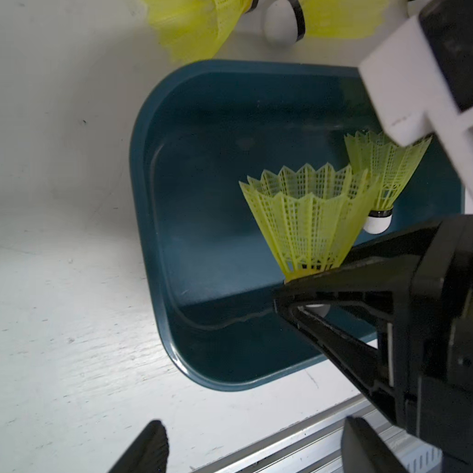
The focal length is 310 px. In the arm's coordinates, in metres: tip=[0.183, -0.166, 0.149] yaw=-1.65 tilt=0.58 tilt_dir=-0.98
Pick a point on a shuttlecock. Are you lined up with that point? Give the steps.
Shuttlecock: at (309, 207)
Going straight down, the gripper lands at: (171, 315)
Offset right in the image ≈ 0.051 m
Offset up in the image ≈ 0.066 m
Image right, in the arm's axes = (cos(yaw), sin(yaw)) = (cos(-1.65), sin(-1.65)) = (-0.079, -0.997)
Image up, in the arm's axes = (-sin(yaw), cos(yaw)) = (0.997, -0.079)
Move = offset right × image right + offset up × image up = 0.051 × (-0.079, -0.997) + 0.066 × (0.997, -0.079) = (0.062, -0.056) m
Goal = tip + move = (0.183, -0.166) + (0.062, -0.056) = (0.245, -0.222) m
Length of the move = √(0.062² + (-0.056)²) = 0.084 m
Lined up (within 0.02 m)? 0.084 ≥ 0.02, so no
